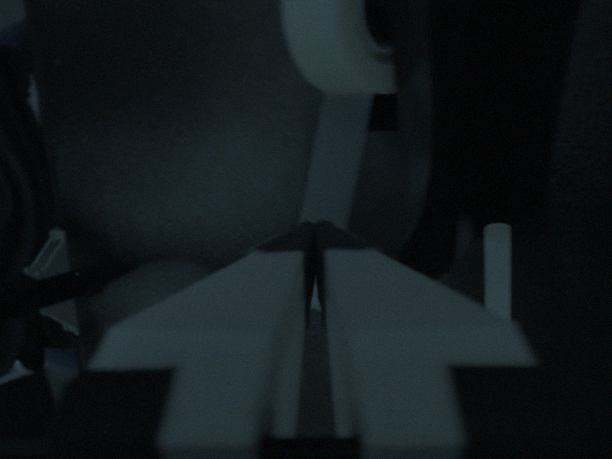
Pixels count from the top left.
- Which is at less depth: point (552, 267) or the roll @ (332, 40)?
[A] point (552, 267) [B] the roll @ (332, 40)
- [B] the roll @ (332, 40)
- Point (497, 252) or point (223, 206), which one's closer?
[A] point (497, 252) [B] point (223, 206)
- [A] point (497, 252)
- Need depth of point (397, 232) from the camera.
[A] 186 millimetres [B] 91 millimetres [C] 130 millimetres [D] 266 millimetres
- [A] 186 millimetres
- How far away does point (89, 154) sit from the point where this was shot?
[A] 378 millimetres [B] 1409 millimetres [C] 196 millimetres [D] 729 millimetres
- [A] 378 millimetres
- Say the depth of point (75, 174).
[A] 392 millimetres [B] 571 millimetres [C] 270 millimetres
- [A] 392 millimetres
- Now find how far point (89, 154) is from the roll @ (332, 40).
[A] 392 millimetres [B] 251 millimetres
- [B] 251 millimetres
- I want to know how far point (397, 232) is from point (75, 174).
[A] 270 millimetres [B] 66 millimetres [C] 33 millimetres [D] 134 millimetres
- [A] 270 millimetres
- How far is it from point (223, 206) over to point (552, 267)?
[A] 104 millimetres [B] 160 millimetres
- [B] 160 millimetres
